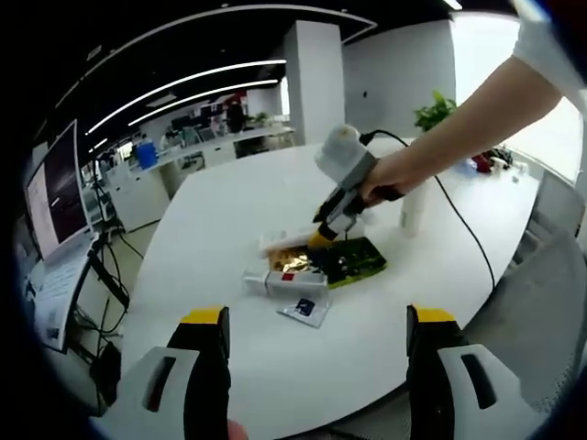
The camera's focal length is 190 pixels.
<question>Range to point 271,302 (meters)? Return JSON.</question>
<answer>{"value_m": 0.25}</answer>
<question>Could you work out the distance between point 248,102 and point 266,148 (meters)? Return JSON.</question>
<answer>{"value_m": 2.65}</answer>
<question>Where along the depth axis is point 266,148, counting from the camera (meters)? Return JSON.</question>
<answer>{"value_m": 3.14}</answer>
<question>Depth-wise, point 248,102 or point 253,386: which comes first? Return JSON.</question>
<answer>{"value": "point 253,386"}</answer>
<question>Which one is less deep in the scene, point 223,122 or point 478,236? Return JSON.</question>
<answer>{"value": "point 478,236"}</answer>
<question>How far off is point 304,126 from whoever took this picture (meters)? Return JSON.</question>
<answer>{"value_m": 2.55}</answer>
